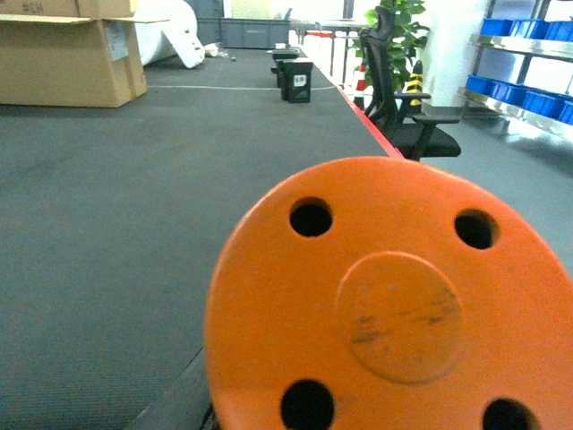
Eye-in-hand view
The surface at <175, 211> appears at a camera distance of 58.6 centimetres.
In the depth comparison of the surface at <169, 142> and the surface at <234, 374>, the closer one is the surface at <234, 374>.
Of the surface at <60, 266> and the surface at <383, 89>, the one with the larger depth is the surface at <383, 89>.
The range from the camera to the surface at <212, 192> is 65.5 centimetres.
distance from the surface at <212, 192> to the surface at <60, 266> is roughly 27.3 centimetres
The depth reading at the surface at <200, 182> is 68.9 centimetres.
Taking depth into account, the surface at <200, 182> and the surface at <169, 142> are 25.8 centimetres apart.
